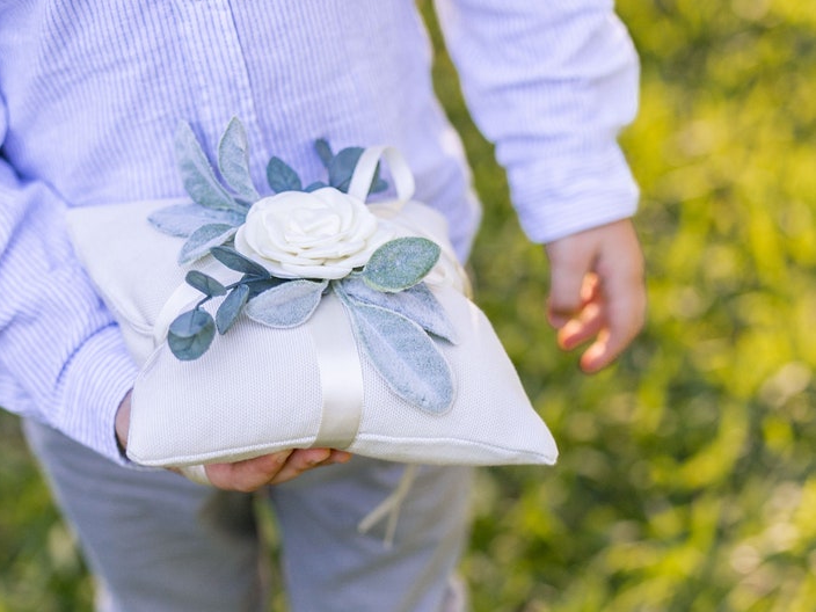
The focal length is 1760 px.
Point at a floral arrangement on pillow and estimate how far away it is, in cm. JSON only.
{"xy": [307, 262], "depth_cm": 76.3}
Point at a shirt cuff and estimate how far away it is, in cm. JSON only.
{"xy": [95, 392], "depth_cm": 80.2}
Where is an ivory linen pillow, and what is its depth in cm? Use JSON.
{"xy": [300, 320], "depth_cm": 76.6}
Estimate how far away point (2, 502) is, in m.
1.408
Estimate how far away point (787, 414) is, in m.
1.399
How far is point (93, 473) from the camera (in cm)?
90.1
